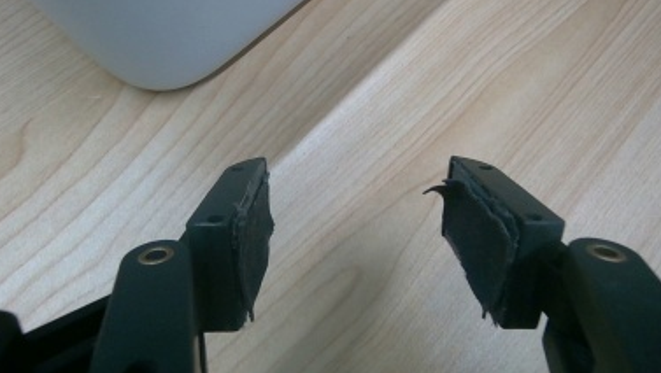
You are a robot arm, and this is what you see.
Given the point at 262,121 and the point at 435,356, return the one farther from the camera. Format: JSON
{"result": "point at 262,121"}
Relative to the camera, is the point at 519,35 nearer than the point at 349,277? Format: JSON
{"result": false}
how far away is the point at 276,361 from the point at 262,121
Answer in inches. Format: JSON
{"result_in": 3.4}
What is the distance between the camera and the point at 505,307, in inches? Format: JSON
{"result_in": 3.0}
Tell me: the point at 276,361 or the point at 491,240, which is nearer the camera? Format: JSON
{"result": "point at 491,240"}
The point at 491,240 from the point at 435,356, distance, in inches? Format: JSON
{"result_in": 2.3}
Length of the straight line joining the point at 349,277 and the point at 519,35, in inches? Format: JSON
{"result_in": 5.0}
